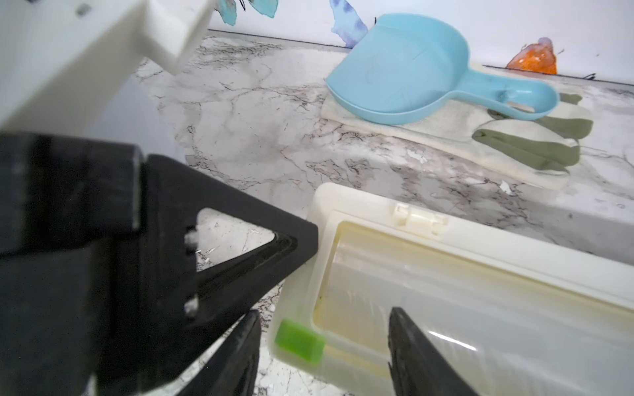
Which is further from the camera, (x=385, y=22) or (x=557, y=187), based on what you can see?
(x=385, y=22)

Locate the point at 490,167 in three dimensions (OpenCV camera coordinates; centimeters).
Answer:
(16.3, -2.5, 21.0)

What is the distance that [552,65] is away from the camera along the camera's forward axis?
273mm

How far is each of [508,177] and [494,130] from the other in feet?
0.15

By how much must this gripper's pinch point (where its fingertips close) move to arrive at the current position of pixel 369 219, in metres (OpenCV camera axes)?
(0.029, -0.038, 0.032)

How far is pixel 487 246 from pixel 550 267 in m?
0.03

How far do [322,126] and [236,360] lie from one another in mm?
219

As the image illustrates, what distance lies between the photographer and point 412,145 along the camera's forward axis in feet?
0.76

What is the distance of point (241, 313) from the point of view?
83mm

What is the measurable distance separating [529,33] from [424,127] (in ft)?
0.56

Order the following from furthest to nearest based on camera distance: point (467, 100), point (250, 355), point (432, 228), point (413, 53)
point (413, 53) → point (467, 100) → point (432, 228) → point (250, 355)

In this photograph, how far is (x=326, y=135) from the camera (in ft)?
0.81

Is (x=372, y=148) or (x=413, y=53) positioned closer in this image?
(x=372, y=148)

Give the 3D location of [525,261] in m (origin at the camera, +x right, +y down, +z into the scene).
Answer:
(0.109, 0.032, 0.116)

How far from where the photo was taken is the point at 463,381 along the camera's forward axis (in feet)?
0.20

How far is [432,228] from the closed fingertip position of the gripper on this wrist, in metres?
0.08

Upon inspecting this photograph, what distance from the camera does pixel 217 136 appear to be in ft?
0.84

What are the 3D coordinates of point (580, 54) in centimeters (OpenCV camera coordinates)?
(30.5, -15.4, 25.7)

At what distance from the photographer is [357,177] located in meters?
0.22

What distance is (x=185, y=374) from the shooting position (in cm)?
16.9

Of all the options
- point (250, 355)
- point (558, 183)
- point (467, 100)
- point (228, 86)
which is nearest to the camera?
point (250, 355)

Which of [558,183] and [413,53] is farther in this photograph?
[413,53]

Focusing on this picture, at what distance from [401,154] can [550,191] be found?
0.14m

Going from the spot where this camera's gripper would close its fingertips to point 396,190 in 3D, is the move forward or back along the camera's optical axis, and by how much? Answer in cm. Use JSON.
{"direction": "forward", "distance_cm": 12.0}

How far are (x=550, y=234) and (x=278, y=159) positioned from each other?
25.5 centimetres

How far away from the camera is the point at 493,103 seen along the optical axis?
19.4cm

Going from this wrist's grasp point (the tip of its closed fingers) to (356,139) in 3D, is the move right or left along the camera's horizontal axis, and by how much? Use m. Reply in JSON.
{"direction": "right", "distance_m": 0.041}
